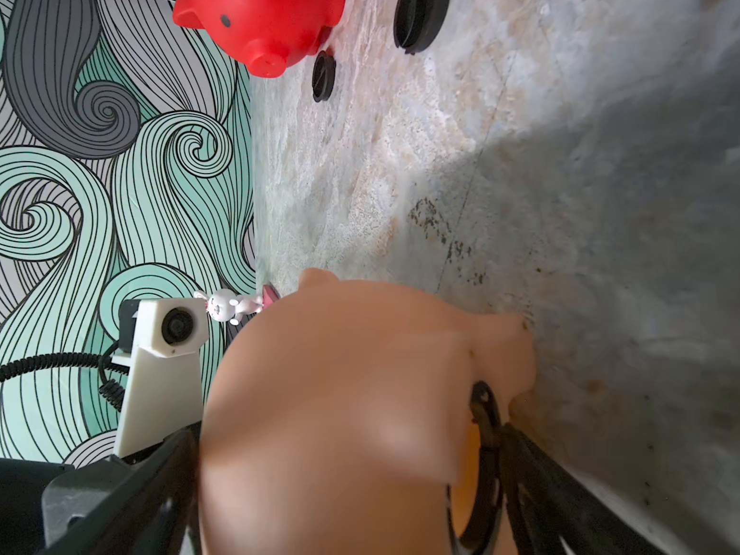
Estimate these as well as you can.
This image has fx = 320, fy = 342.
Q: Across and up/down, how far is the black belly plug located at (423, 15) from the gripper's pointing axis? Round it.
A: Right: 4 cm / up: 12 cm.
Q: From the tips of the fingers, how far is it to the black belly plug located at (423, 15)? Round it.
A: Approx. 18 cm.
